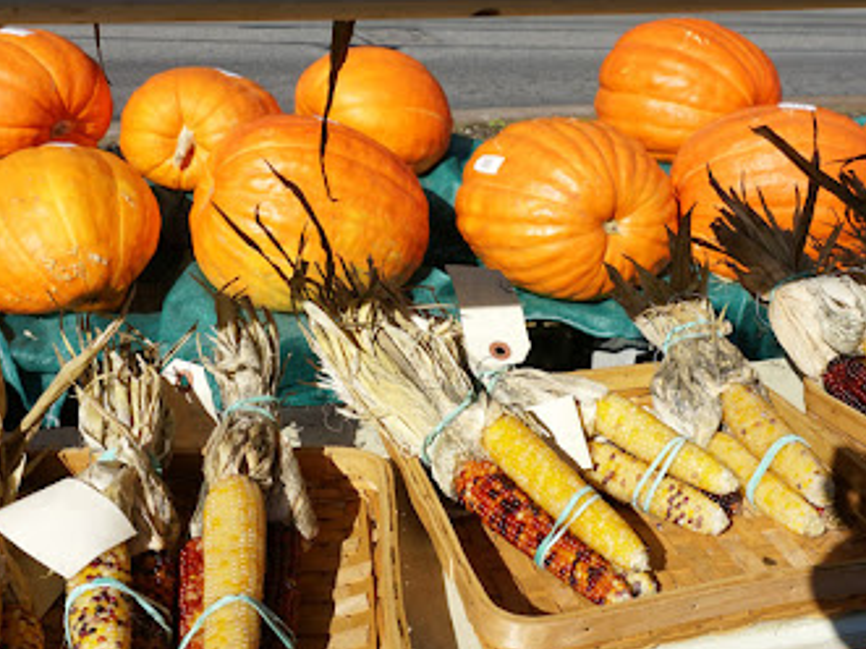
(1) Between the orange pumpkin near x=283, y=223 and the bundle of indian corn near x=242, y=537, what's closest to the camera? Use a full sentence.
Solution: The nearer to the camera, of the orange pumpkin near x=283, y=223 and the bundle of indian corn near x=242, y=537, is the bundle of indian corn.
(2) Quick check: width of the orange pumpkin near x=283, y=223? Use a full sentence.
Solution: The real width of the orange pumpkin near x=283, y=223 is roughly 24.3 cm.
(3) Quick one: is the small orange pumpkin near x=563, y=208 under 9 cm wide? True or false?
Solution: false
